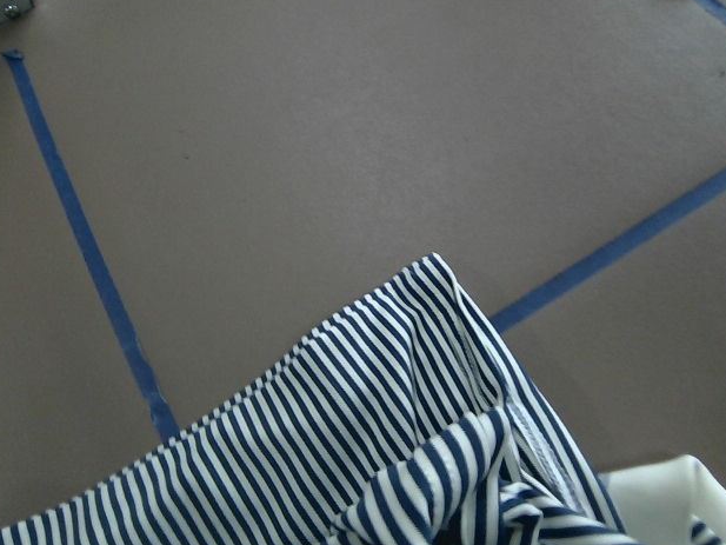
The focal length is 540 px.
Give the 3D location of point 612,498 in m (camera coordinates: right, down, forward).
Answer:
(0.102, 0.092, 0.221)

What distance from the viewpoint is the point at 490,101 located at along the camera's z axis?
0.325 m

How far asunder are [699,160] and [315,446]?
0.826 feet

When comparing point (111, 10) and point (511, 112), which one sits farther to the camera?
point (111, 10)

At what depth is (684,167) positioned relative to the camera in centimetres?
29.2

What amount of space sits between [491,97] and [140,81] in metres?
0.230

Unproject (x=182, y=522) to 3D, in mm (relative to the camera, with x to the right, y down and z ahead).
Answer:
(-80, 111, 242)

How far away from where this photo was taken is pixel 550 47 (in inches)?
13.20

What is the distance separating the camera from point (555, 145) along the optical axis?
307 mm

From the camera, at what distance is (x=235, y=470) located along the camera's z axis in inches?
9.86

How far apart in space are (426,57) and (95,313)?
249 millimetres

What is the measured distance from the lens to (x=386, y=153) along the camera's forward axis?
1.046 ft

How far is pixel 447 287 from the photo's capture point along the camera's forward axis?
268 millimetres

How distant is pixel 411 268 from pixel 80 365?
180 mm

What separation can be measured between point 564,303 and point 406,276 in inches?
3.12

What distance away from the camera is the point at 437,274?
0.272 meters

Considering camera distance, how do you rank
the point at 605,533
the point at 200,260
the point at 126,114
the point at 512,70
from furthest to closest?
the point at 126,114 → the point at 512,70 → the point at 200,260 → the point at 605,533

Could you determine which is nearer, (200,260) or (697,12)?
(200,260)

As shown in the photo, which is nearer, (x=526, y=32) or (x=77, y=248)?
(x=77, y=248)

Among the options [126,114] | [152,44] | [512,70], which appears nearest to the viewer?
[512,70]

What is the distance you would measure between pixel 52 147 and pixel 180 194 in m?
0.101

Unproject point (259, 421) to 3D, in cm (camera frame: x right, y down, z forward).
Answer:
(-4.9, 7.1, 25.8)

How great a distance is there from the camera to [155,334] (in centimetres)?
29.0
